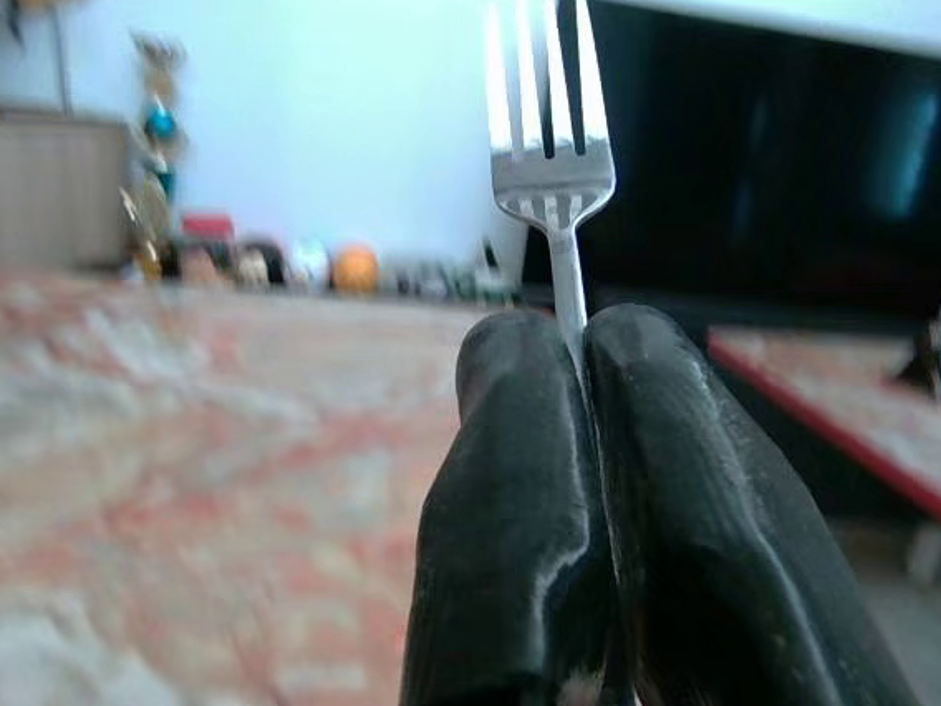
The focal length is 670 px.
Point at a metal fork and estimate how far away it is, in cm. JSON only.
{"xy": [552, 194], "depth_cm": 11.8}
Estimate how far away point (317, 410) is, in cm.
48.4
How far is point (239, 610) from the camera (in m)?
0.282
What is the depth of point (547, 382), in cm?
7.5
